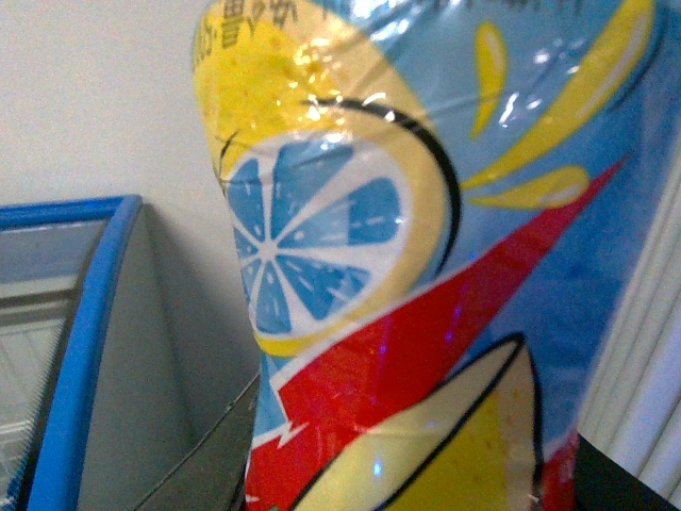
Prompt: How far away from the viewer does the spot at pixel (491, 225) sit, in millimetres?
Response: 84 mm.

Prompt: Depth of the spot at pixel (428, 178) from the viewer, in millimetres?
Response: 84 mm.

Prompt: At what distance from the camera does the spot at pixel (403, 426) appear, in millimetres?
Response: 66 mm.

Prompt: Along the viewing direction, how far away is the spot at pixel (452, 317), in millimetres?
Response: 80 mm.

